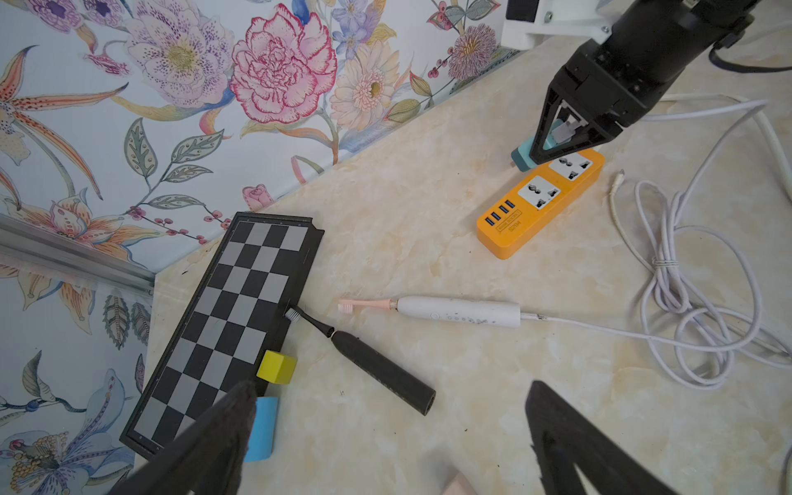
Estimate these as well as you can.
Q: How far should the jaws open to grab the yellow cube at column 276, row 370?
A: Approximately 4.0 centimetres.
